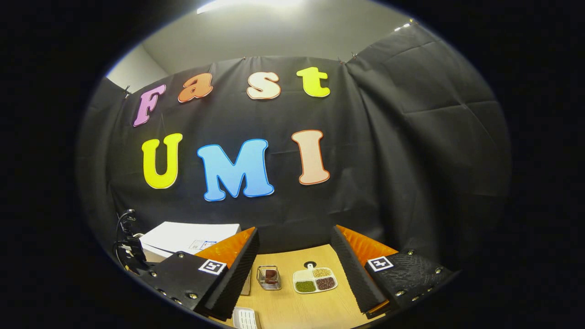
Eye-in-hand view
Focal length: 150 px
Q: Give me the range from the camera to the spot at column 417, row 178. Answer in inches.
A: 18.8 inches.
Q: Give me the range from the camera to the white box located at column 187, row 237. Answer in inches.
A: 14.0 inches.
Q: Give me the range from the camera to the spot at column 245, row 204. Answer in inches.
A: 25.2 inches.
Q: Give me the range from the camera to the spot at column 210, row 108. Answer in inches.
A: 23.6 inches.
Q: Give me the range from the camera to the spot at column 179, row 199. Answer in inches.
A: 21.5 inches.
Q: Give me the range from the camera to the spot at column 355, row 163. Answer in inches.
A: 29.3 inches.
